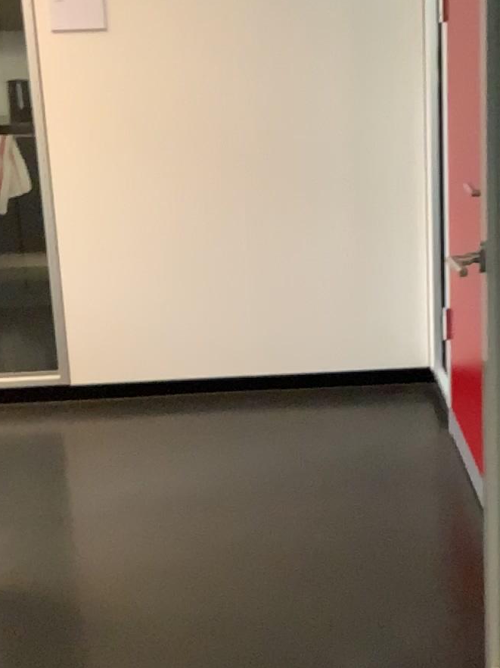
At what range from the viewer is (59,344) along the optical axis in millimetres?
5062

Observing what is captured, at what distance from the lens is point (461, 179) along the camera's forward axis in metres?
3.93

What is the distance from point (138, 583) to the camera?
3.46 meters

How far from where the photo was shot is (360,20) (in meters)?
4.68

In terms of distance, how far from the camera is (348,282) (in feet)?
16.2

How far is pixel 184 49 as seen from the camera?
15.4 ft

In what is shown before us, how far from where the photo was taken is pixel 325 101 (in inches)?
187

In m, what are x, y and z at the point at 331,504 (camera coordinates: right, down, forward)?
(0.26, 0.55, 3.93)

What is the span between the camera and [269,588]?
133 inches

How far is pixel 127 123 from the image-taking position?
4.79 m

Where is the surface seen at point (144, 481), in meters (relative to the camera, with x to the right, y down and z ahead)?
(-0.36, 0.50, 4.19)
